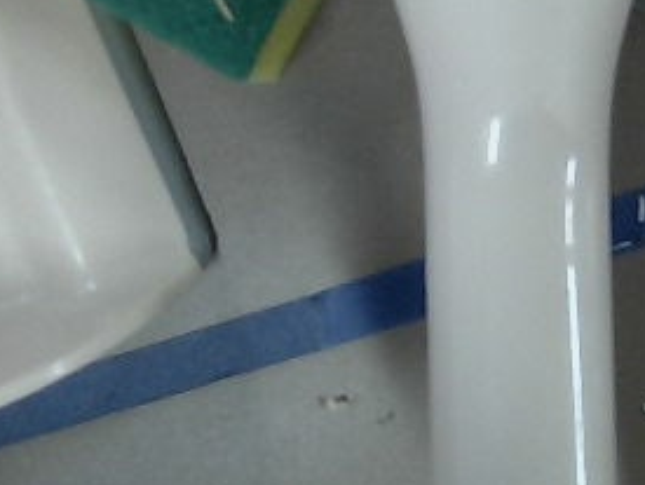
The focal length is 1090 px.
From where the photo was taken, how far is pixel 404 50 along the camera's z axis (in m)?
0.176

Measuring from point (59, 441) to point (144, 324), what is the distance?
0.027 m

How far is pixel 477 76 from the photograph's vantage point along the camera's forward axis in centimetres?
13.6

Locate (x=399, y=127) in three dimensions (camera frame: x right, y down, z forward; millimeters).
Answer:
(13, -19, 179)

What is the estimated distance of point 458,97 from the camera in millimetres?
137

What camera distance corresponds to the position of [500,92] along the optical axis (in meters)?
0.135

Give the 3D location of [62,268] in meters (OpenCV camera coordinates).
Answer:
(-0.043, 0.004, 0.189)

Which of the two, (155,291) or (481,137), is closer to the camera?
(481,137)

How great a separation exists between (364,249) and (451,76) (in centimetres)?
5.2

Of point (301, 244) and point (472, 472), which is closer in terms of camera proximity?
point (472, 472)

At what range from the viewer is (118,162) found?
0.605 feet

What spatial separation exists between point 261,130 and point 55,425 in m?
0.065

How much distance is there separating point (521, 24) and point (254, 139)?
61 mm

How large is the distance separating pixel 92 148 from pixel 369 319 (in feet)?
0.176

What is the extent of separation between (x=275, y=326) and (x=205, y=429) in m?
0.023

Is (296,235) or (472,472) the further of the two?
(296,235)

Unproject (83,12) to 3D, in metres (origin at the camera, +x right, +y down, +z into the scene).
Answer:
(-0.038, -0.037, 0.180)

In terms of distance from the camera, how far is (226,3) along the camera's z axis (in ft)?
0.581

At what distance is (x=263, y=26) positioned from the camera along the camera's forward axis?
0.178 m

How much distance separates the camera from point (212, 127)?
18.3cm

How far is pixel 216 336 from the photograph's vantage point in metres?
0.190
